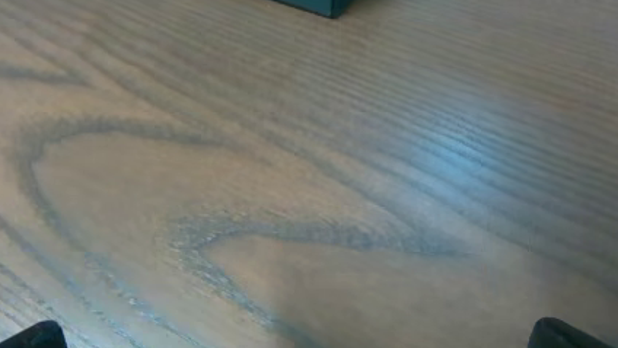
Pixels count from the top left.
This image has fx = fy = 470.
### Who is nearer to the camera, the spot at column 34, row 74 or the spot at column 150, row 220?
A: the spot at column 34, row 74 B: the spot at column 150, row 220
B

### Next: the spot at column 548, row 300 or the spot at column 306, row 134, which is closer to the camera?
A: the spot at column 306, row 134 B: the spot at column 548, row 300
B

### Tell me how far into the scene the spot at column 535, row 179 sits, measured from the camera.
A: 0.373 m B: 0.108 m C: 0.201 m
C

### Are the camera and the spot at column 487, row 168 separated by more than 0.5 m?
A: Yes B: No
B

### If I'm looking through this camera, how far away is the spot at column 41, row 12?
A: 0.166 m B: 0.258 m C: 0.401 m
B

